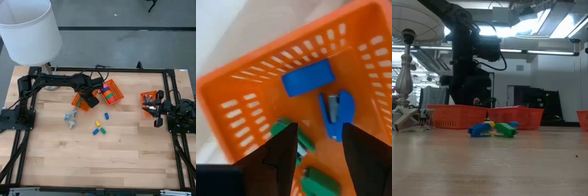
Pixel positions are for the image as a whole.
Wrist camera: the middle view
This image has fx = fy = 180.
true length of the flat blue block located at column 306, row 77: 3.6 centimetres
the flat blue block located at column 306, row 77 physical width: 1.8 centimetres
lens-to-flat blue block located at column 306, row 77 distance: 12.4 centimetres
